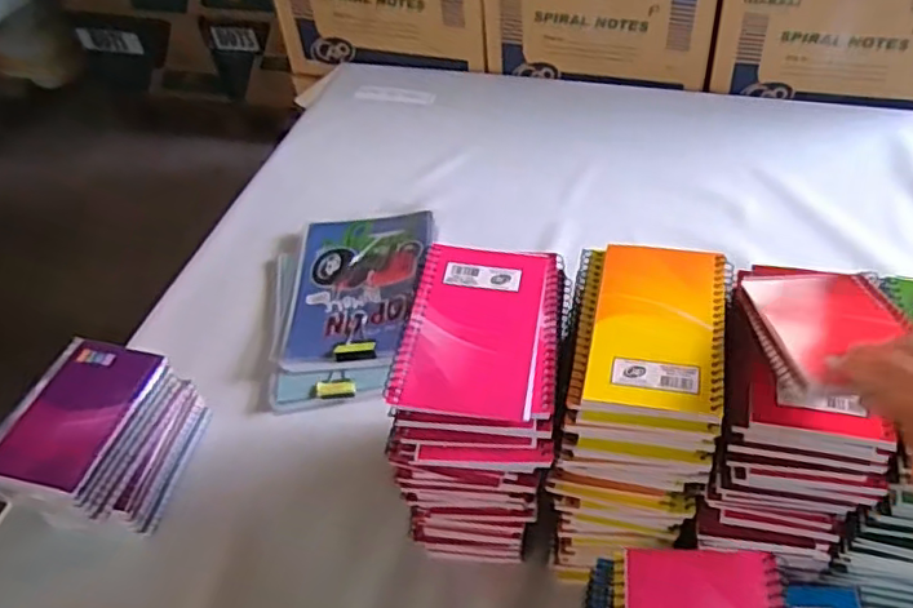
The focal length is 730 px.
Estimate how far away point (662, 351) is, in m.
0.449
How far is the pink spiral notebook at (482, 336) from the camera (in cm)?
45.9
